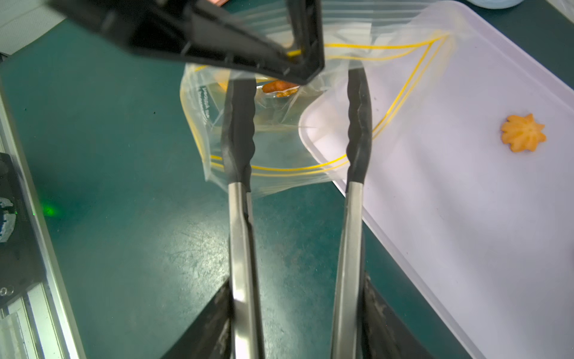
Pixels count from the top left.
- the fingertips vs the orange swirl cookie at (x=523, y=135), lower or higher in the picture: lower
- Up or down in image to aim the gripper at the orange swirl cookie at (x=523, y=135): up
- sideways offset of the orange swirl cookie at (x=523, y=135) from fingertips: right: 26 centimetres
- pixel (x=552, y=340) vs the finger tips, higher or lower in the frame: lower
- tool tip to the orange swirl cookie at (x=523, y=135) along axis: 16 centimetres
